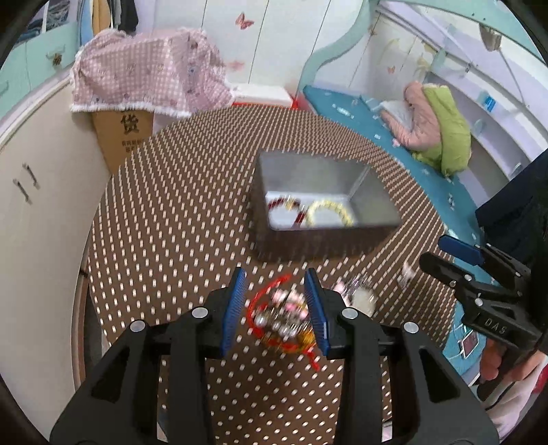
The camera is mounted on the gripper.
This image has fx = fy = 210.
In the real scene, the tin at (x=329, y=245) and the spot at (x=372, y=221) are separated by 85 millimeters, point to point.
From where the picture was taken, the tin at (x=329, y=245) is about 195 millimeters away.
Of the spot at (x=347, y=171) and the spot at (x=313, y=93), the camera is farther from the spot at (x=313, y=93).
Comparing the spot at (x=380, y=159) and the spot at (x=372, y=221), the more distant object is the spot at (x=380, y=159).
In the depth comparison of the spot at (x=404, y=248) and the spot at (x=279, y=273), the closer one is the spot at (x=279, y=273).
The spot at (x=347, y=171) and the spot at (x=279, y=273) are 148 millimeters apart.
